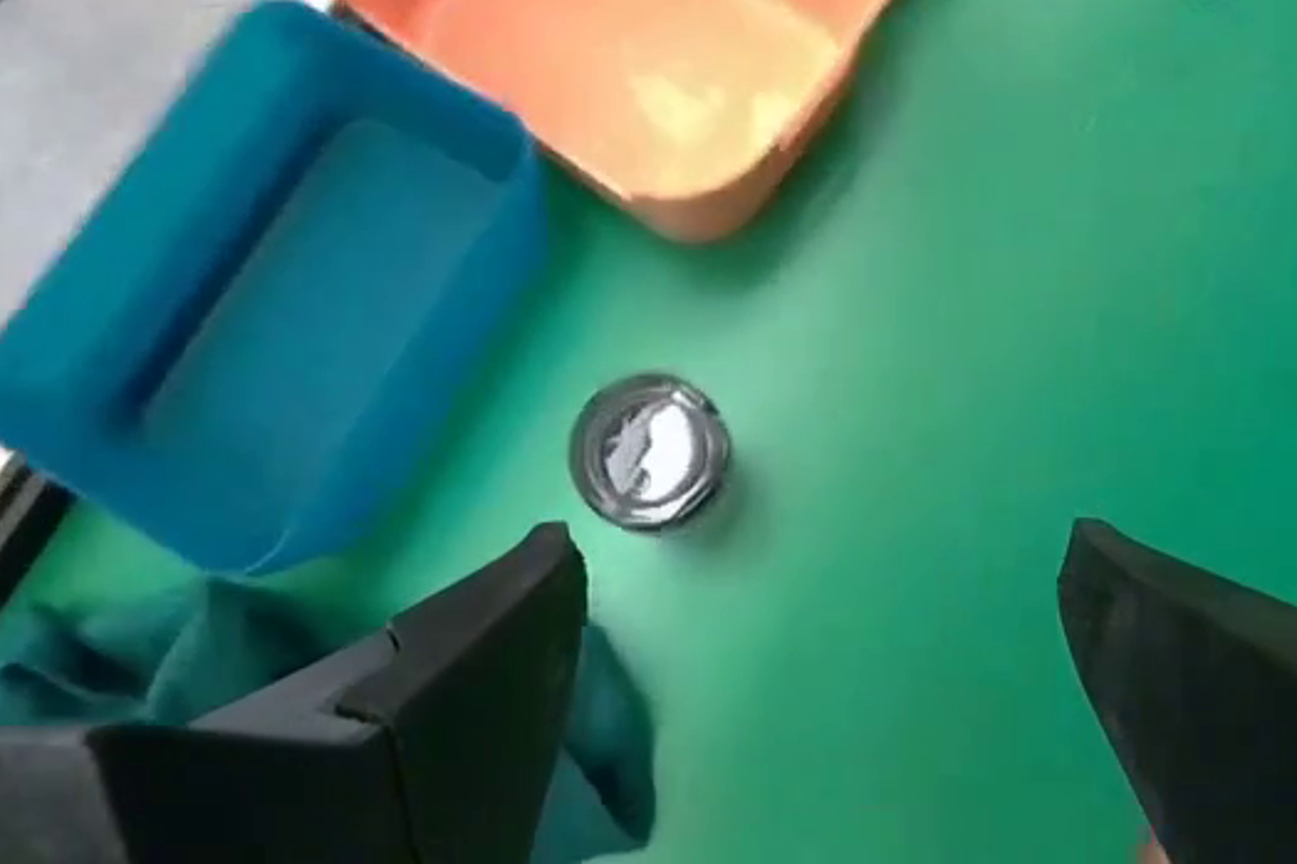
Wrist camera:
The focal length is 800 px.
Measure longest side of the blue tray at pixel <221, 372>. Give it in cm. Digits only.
19.2

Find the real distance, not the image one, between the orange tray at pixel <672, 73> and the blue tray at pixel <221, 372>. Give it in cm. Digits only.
23.0

